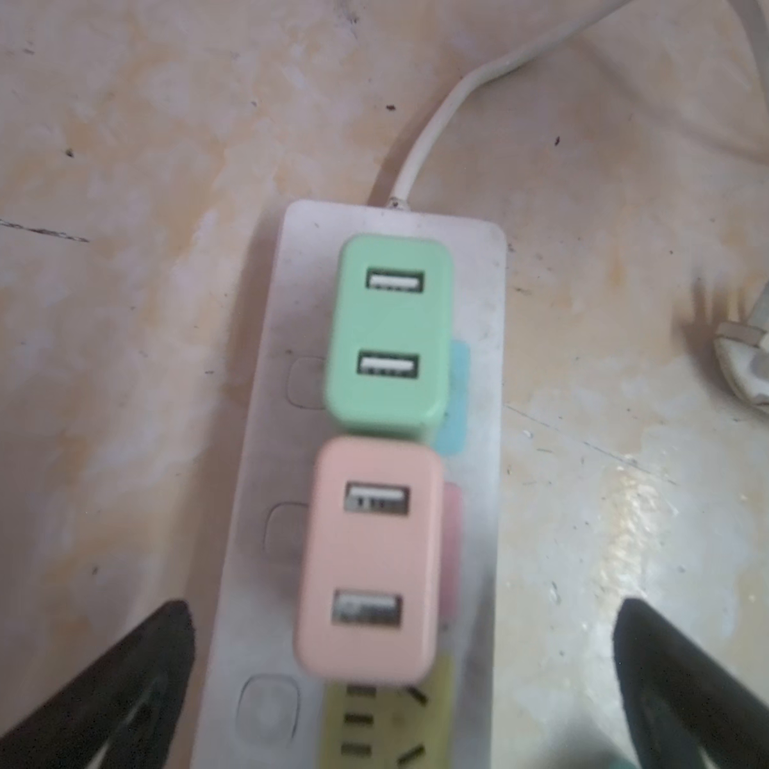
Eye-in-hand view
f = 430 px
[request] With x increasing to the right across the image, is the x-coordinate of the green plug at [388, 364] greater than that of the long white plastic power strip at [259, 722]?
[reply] yes
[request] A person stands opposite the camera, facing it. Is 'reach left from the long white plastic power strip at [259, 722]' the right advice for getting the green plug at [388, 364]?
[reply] yes
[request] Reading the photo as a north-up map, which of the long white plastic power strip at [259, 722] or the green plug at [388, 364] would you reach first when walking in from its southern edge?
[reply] the long white plastic power strip
